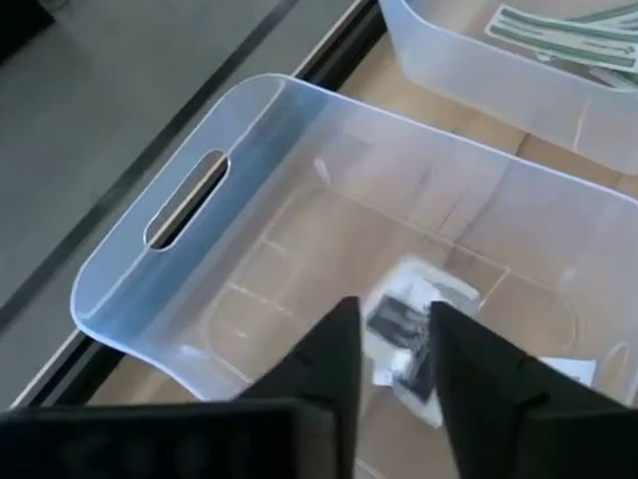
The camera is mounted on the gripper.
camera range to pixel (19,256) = 1.57 meters
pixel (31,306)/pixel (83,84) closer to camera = pixel (31,306)
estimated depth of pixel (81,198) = 1.61 meters
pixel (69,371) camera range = 0.25 meters
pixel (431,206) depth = 0.24 meters
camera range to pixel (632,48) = 0.23 meters
